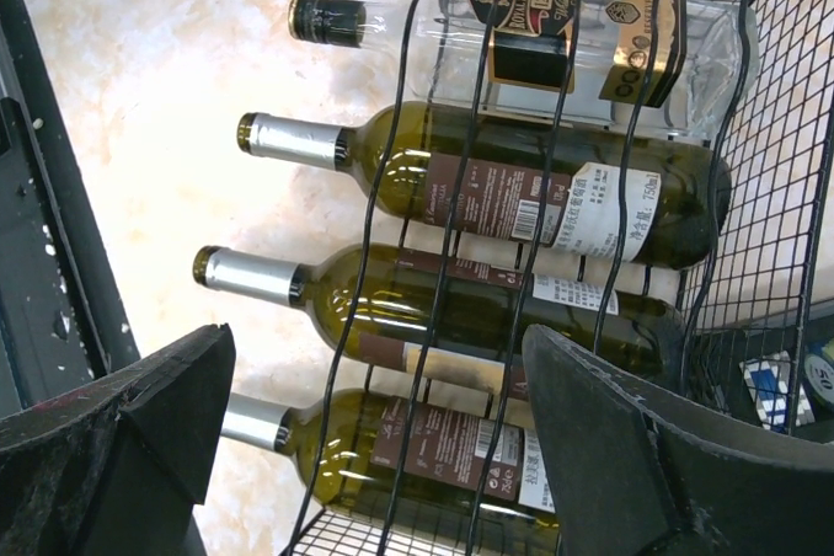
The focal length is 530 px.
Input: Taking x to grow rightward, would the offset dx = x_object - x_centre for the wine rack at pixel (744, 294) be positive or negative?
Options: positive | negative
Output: positive
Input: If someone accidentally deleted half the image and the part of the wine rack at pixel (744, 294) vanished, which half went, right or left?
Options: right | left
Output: right
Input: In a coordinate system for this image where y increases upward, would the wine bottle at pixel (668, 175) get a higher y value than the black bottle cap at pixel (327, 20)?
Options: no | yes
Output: no
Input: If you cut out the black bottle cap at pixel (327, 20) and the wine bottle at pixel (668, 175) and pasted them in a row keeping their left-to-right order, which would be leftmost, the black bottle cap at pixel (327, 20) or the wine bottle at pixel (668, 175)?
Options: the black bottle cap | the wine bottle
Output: the black bottle cap
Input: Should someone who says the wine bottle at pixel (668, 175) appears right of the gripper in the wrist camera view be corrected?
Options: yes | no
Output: no
